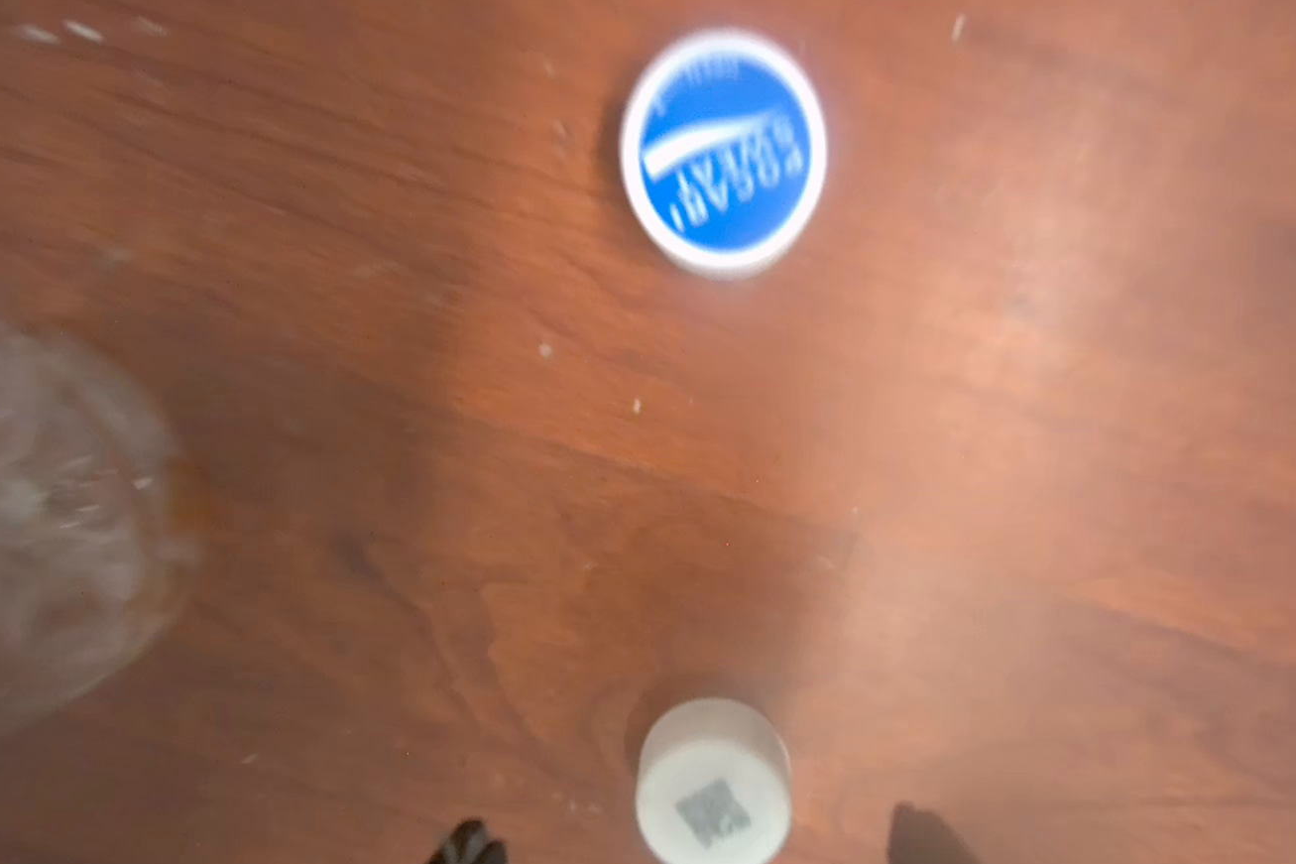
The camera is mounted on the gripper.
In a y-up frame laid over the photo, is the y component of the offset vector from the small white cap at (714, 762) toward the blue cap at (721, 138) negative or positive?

positive

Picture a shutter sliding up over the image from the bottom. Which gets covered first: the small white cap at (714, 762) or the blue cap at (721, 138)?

the small white cap

